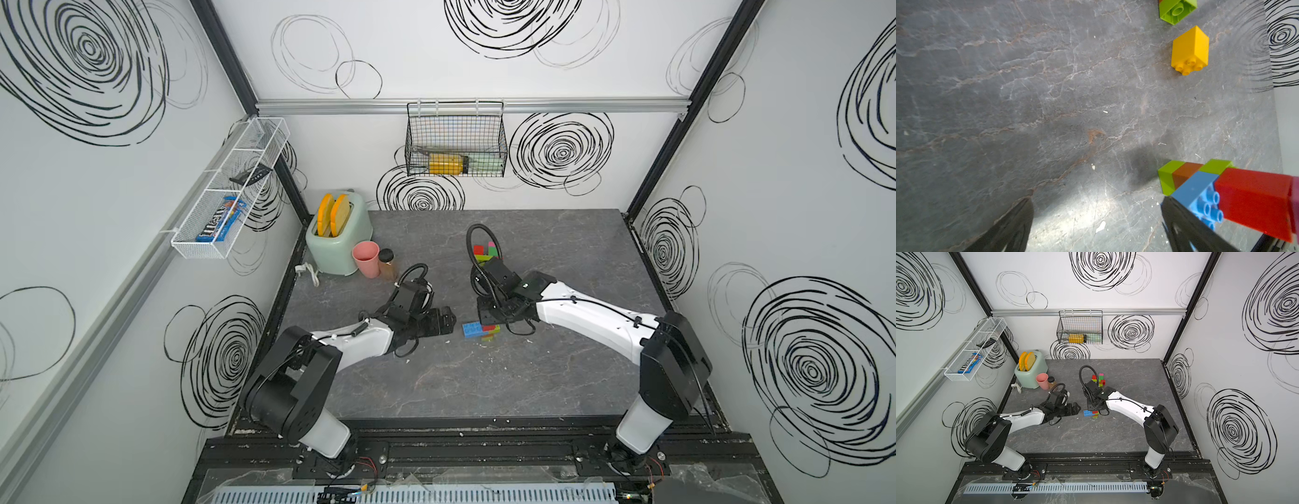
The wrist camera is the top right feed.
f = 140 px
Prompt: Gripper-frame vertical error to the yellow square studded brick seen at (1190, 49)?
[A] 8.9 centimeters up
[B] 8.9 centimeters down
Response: [A] 8.9 centimeters up

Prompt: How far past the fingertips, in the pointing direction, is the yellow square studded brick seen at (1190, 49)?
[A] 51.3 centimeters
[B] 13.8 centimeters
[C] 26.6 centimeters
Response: [B] 13.8 centimeters

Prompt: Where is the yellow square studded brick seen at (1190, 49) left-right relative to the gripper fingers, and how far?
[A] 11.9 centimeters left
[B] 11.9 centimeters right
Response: [B] 11.9 centimeters right

